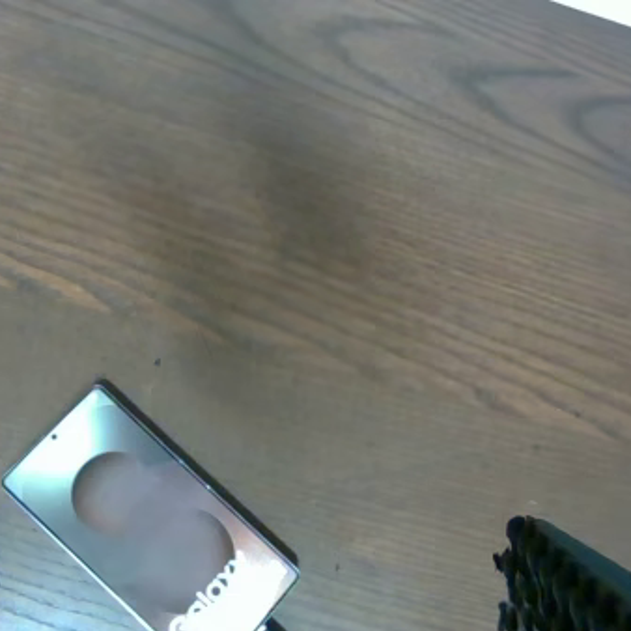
1. Is the gripper more to the left than the phone is? Reply YES or NO.
NO
2. how far forward along the gripper's axis is the phone relative to the finger tips
201 millimetres
